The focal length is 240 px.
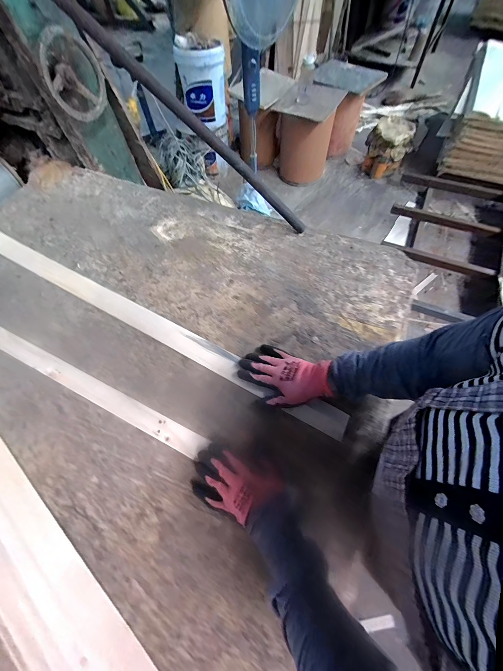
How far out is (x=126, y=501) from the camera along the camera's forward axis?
0.416 metres

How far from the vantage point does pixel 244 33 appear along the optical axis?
94.5 centimetres

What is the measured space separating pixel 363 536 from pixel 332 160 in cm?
262.1

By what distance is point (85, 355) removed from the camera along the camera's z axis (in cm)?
52.8

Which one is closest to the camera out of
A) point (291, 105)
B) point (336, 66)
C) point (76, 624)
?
point (76, 624)

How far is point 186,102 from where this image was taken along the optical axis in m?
1.598

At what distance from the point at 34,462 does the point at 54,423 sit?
69mm

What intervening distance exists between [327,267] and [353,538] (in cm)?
54.4

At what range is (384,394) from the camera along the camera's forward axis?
1.341 feet

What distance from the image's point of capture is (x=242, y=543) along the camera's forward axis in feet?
1.270

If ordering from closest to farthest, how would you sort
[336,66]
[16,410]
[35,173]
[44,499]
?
[44,499] < [16,410] < [35,173] < [336,66]

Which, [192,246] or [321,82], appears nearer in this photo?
[192,246]

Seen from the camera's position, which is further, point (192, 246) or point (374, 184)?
point (374, 184)

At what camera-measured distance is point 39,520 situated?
40.4 centimetres

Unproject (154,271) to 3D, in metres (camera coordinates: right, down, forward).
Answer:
(-0.251, -0.164, 0.627)

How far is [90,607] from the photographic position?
0.357 m

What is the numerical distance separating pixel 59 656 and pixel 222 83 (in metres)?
2.371

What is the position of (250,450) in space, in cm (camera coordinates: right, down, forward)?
(-0.1, 20.6, 43.5)

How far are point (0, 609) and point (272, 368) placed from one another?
551 mm

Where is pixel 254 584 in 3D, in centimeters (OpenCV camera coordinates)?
(0.4, 37.5, 36.7)

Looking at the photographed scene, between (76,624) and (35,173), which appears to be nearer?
(76,624)

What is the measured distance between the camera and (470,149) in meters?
1.859

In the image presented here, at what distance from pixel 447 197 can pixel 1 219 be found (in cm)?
270.9
